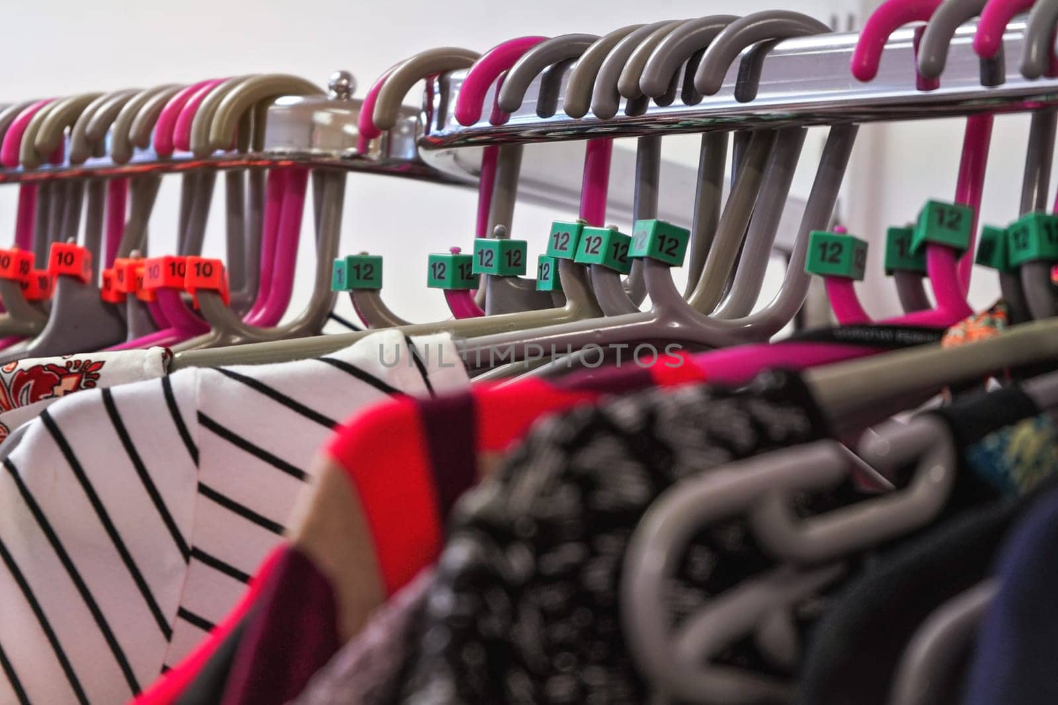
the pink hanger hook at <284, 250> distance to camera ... 75.2 cm
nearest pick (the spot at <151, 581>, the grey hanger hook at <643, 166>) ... the spot at <151, 581>
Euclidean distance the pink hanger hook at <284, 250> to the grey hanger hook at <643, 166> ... 21.0 cm
